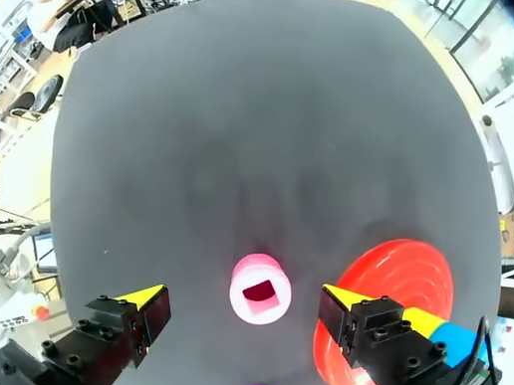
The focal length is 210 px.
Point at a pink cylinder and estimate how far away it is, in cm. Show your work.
Pixel: (261, 290)
Opposite edges: (231, 303), (285, 276)
Size in pixels = √((285 − 231)² + (303 − 276)²) = 60 px
Physical size ≈ 3.2 cm
Distance from the camera = focal length × physical size / size in pixels = 210 × 3.2 / 60 = 11.2 cm
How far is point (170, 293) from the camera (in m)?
0.16
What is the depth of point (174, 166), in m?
0.17
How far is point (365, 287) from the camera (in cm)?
13.7
